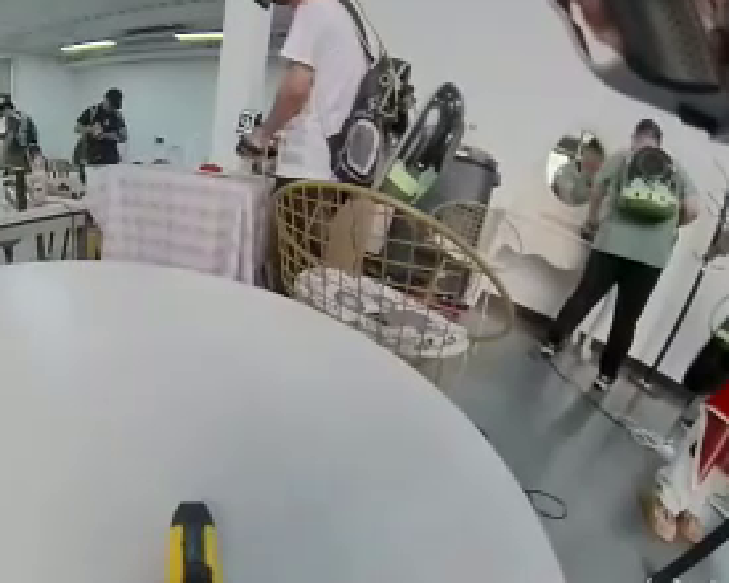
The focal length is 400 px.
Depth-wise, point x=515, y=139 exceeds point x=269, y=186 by 1.75 m.
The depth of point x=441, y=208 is 2.69 m.
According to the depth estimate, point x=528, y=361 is 2.71 m from the camera.
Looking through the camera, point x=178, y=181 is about 1.26 m away.
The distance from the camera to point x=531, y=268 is 3.35 m.
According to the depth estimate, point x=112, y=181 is 1.26 m from the camera.
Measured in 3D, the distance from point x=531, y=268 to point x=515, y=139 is 0.95 m.
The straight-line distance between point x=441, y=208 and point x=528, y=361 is 1.10 m.
